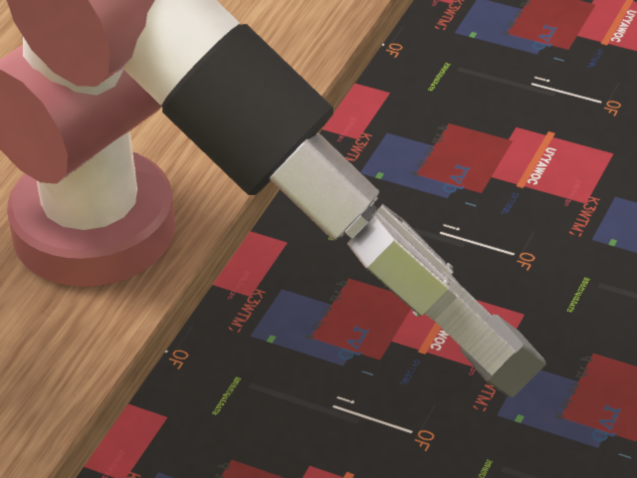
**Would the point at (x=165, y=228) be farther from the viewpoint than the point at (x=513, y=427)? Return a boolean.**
false

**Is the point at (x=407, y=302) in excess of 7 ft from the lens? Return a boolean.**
false

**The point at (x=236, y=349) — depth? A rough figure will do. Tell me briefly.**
The point at (x=236, y=349) sits 8 ft from the camera.

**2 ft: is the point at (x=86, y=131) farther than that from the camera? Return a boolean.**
true

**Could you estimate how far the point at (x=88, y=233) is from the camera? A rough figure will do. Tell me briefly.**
The distance from the camera to the point at (x=88, y=233) is 5 ft.

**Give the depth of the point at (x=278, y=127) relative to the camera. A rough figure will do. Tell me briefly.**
The range from the camera to the point at (x=278, y=127) is 4 ft.

